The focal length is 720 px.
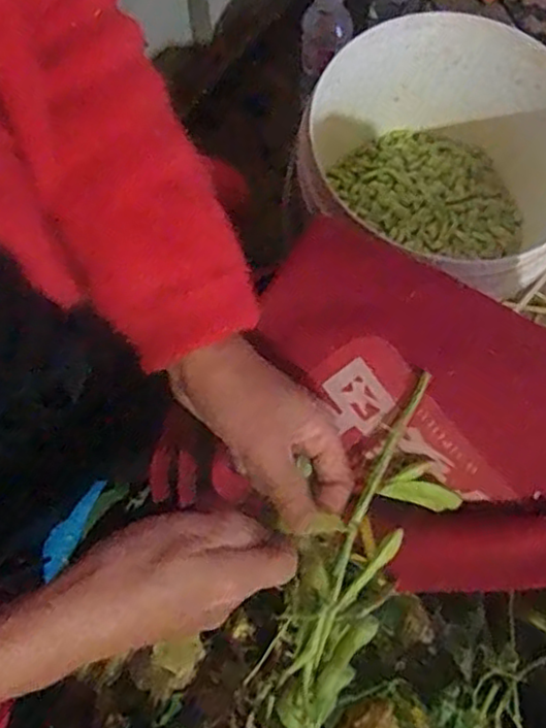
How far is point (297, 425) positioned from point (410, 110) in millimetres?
515

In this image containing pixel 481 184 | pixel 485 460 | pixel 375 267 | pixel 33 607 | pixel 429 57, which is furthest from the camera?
pixel 481 184

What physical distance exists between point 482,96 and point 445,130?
7.0 cm

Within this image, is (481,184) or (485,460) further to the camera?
(481,184)

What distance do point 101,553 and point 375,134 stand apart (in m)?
0.62

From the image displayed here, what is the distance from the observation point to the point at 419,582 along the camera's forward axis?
45.7cm

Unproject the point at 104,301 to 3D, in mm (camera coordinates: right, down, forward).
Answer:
(-87, -33, 379)

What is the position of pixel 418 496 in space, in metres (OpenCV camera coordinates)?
(0.084, 0.075, 0.406)

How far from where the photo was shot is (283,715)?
0.41m

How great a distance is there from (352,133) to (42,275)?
521 mm

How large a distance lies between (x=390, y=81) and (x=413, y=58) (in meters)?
0.04

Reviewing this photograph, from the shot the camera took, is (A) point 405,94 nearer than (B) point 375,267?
No

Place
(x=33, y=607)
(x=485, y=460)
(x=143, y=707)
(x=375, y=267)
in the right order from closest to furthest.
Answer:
(x=33, y=607) → (x=485, y=460) → (x=375, y=267) → (x=143, y=707)

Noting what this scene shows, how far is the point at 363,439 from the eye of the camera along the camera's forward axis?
0.42 meters

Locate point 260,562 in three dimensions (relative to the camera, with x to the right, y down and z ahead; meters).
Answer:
(-0.005, 0.098, 0.359)

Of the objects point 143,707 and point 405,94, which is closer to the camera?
point 143,707

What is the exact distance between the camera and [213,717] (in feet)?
1.60

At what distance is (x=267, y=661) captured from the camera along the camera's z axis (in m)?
0.50

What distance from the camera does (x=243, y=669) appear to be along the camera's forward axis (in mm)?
499

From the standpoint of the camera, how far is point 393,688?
0.49 metres

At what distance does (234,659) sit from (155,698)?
57mm

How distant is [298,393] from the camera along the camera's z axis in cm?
38.8

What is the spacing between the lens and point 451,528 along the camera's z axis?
418 mm
